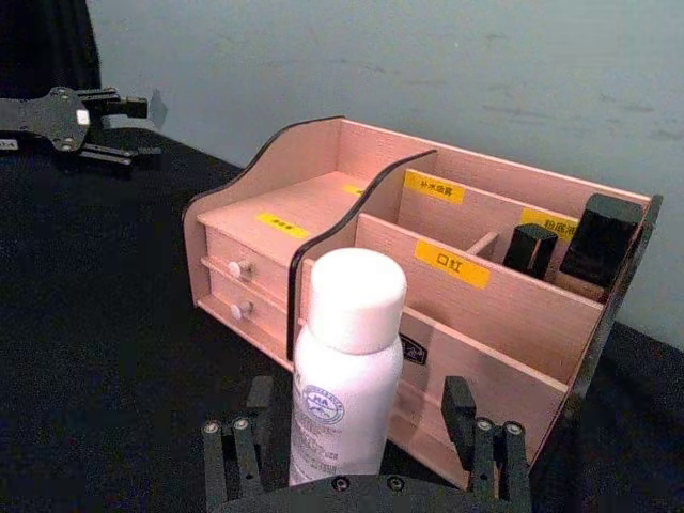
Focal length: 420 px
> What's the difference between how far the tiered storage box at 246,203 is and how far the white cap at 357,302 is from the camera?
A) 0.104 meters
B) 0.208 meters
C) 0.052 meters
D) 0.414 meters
B
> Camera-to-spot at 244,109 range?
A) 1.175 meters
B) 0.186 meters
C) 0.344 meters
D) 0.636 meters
D
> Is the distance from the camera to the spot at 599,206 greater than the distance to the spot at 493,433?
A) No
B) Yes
B
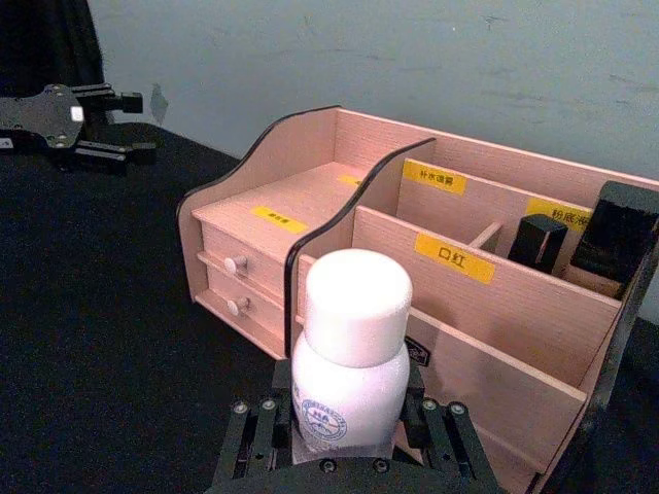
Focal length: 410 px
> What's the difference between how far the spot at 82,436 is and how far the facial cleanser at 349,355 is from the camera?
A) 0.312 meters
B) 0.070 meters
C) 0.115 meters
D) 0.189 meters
C
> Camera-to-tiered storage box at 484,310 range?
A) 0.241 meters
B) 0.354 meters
A
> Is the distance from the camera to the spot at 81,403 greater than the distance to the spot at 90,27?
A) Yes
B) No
B
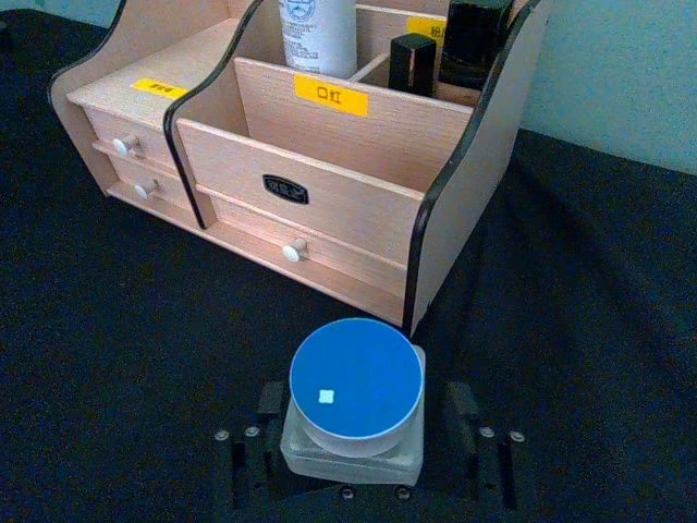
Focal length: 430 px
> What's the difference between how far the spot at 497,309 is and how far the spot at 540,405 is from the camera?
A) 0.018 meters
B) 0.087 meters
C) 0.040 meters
C
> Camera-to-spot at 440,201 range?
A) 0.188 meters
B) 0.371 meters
A
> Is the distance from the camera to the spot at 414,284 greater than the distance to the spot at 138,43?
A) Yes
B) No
B
